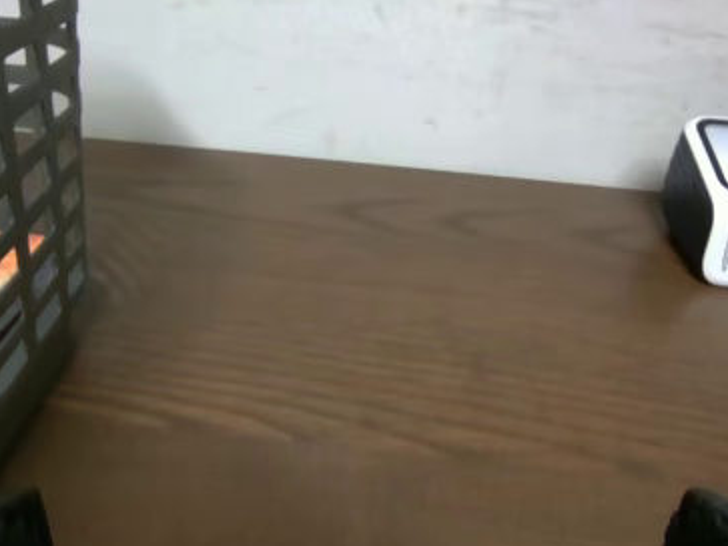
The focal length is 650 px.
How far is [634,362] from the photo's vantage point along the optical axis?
38.9cm

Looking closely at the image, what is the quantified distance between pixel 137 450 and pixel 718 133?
466 millimetres

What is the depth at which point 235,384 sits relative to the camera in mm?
345

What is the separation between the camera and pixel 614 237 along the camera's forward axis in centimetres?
52.2

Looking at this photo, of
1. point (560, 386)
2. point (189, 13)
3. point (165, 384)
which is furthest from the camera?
point (189, 13)

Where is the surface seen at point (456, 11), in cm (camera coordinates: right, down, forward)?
(7.6, -21.6, 54.6)

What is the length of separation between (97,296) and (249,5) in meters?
0.293

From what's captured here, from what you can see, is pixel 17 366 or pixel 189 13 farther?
pixel 189 13

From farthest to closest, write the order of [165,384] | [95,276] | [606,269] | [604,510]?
[606,269] > [95,276] > [165,384] > [604,510]

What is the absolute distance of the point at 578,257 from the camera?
491 millimetres

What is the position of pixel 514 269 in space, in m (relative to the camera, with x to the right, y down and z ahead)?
(0.108, -0.002, 0.470)

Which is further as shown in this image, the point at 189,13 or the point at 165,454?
the point at 189,13

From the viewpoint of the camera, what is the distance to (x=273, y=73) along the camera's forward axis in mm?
582

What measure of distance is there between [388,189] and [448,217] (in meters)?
0.065

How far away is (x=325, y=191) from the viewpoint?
55.3 cm

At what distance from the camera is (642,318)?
429mm

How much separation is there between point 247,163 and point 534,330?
30.9 cm

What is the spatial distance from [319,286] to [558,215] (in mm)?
231

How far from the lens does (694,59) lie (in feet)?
1.809

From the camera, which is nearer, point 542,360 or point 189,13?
point 542,360

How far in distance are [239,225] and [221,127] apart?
16.0 cm

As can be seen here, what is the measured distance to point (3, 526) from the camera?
0.286 ft

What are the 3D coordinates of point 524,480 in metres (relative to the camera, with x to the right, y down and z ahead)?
(0.076, 0.098, 0.305)
